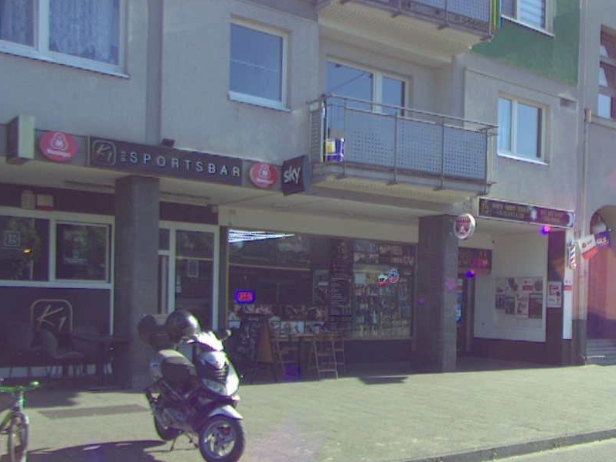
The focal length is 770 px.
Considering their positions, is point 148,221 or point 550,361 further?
point 550,361

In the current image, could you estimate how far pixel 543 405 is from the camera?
35.1 ft

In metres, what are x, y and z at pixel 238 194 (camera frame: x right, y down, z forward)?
(-1.23, -0.62, 14.25)

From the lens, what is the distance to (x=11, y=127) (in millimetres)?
10610

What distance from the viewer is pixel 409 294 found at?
706 inches

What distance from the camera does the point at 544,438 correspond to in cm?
850

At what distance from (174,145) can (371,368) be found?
18.9 feet

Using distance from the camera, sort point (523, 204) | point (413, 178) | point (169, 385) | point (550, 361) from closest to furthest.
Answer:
point (169, 385)
point (413, 178)
point (523, 204)
point (550, 361)

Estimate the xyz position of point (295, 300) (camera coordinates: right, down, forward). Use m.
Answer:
(-0.24, 1.41, 16.09)

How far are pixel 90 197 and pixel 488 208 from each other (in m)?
7.60

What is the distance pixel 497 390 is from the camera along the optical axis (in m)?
12.1

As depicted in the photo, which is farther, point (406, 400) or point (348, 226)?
point (348, 226)

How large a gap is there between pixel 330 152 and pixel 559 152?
6357mm

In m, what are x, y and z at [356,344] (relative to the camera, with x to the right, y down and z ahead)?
(1.10, 2.44, 16.97)

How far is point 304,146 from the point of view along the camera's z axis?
43.6ft

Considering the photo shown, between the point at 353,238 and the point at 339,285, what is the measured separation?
1.06 m

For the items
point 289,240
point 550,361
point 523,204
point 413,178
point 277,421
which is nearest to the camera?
point 277,421

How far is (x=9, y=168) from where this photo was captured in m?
12.2

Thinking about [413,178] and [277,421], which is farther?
[413,178]

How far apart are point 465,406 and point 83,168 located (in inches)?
261

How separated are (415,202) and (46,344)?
6979 millimetres

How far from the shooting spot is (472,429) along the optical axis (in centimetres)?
873

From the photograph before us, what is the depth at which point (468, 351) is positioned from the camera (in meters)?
19.6
